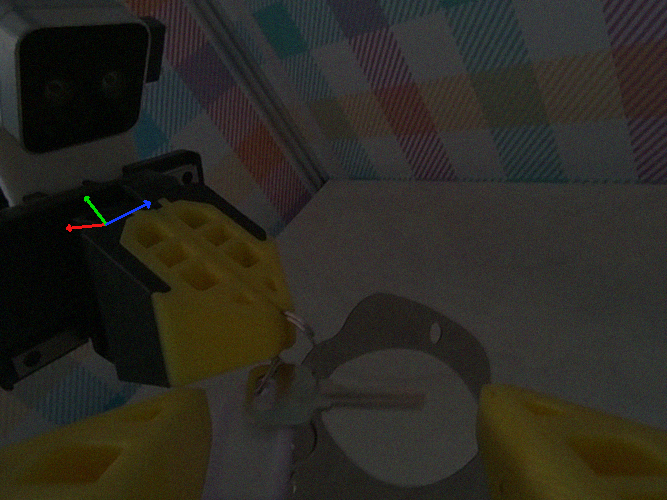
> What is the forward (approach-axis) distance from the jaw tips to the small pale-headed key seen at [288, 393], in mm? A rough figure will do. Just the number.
41
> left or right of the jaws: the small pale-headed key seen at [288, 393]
left
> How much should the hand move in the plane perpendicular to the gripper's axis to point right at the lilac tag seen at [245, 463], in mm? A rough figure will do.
left: 25; down: 43
